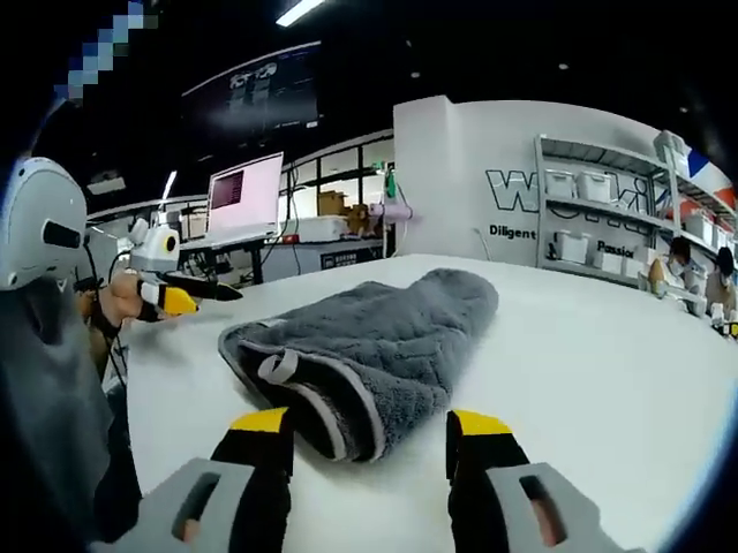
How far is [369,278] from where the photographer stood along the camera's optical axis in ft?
2.04

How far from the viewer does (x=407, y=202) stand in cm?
258.7

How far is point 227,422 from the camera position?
0.14 meters

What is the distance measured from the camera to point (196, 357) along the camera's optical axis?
8.81 inches

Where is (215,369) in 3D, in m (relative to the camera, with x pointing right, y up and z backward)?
(-0.160, -0.074, -0.207)

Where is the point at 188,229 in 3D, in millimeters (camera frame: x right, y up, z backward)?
(-4357, 1635, -4486)

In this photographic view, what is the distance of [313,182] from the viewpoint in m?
4.38

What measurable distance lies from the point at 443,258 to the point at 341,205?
2124 millimetres

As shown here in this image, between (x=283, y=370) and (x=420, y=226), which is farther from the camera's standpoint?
(x=420, y=226)

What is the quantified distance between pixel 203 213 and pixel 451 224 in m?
5.63

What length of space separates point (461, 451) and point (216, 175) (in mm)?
977

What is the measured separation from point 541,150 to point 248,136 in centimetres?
205.3

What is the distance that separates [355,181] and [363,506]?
425.7cm

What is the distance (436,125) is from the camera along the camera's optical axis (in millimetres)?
2146

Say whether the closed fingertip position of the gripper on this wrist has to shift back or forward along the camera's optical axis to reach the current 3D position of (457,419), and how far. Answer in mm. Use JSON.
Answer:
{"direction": "back", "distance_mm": 39}

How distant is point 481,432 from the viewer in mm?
77

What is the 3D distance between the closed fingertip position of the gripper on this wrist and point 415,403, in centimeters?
1.4

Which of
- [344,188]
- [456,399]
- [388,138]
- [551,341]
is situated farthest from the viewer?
[344,188]

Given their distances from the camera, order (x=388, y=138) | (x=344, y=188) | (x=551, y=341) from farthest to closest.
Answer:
(x=344, y=188) > (x=388, y=138) > (x=551, y=341)

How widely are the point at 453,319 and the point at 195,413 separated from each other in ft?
0.81

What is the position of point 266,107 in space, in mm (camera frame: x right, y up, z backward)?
(-301, 555, -500)

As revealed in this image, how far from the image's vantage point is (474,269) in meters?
0.78

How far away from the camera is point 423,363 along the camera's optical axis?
6.20 inches

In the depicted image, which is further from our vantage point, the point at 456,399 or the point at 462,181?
the point at 462,181

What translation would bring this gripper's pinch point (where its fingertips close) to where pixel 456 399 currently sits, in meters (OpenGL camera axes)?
(0.058, -0.026, -0.048)

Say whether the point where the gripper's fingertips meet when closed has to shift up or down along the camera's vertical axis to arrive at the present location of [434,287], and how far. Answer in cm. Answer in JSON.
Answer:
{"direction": "up", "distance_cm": 6.9}

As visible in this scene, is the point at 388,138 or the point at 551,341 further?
the point at 388,138
